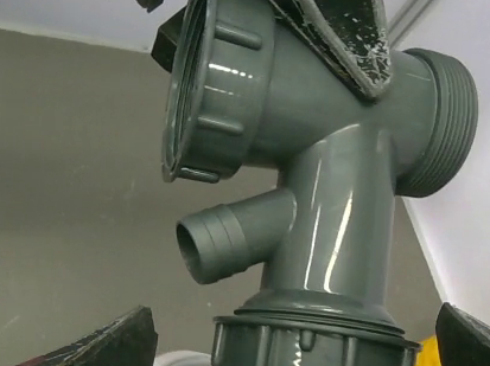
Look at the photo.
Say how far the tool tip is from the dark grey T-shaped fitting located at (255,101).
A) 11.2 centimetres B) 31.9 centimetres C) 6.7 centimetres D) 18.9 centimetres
C
